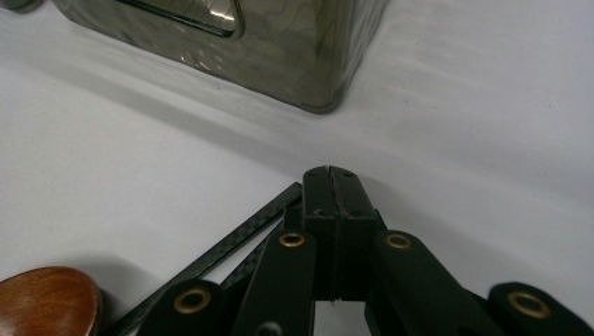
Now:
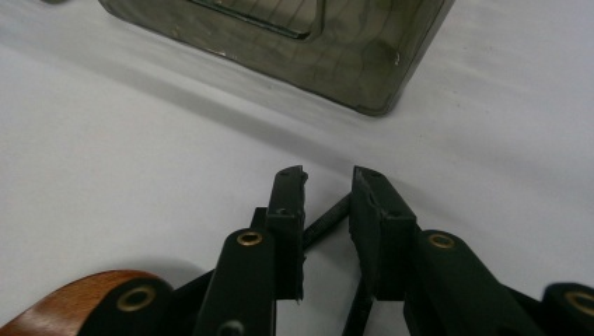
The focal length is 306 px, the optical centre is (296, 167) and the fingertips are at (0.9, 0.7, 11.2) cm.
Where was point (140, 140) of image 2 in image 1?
[91, 141]
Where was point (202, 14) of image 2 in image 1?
[143, 17]
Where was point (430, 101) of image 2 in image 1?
[377, 97]
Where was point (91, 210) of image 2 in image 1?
[37, 209]
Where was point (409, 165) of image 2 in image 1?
[352, 162]
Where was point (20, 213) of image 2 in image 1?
out of view
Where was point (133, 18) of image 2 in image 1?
[90, 25]
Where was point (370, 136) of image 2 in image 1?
[314, 133]
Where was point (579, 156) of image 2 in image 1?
[530, 150]
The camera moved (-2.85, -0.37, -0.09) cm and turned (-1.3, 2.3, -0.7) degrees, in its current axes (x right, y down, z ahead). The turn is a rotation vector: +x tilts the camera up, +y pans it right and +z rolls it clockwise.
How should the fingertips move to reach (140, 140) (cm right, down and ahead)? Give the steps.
In image 1: (91, 141)
Lens distortion: small
With the camera's turn undone = (91, 141) rotated by (1.3, -2.3, 0.7) degrees = (73, 130)
Disparity in x = 73 - 140 = -67 px
Pixels from centre = 73 - 296 = -223 px
Depth = (focal length · move right - pixels from centre · move ahead) / disparity = (306 · (-2.85) - (-223) · (-0.09)) / (-67) = (-872.1 - 20.07) / (-67) = -892.17 / (-67) = 13.3 cm
Right of the camera = (x - centre x) · depth / focal length = (140 - 296) · 13.3 / 306 = -6.8 cm
Down from the camera = (y - centre y) · depth / focal length = (140 - 167) · 13.3 / 306 = -1.2 cm
From the fingertips = (right, down, depth) - fingertips = (-6.8, -1.2, 13.3) - (0.9, 0.7, 11.2) = (-7.7, -1.9, 2.1) cm
Between the fingers? no
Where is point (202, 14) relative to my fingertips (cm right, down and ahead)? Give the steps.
In image 1: (143, 17)
Lens distortion: small
With the camera's turn undone = (143, 17) rotated by (1.3, -2.3, 0.7) degrees = (127, 3)
Disparity in x = 127 - 202 = -75 px
Pixels from centre = 127 - 296 = -169 px
Depth = (focal length · move right - pixels from centre · move ahead) / disparity = (306 · (-2.85) - (-169) · (-0.09)) / (-75) = (-872.1 - 15.21) / (-75) = -887.31 / (-75) = 11.8 cm
Right of the camera = (x - centre x) · depth / focal length = (202 - 296) · 11.8 / 306 = -3.6 cm
Down from the camera = (y - centre y) · depth / focal length = (14 - 167) · 11.8 / 306 = -5.9 cm
From the fingertips = (right, down, depth) - fingertips = (-3.6, -5.9, 11.8) - (0.9, 0.7, 11.2) = (-4.5, -6.6, 0.6) cm
Between the fingers? no
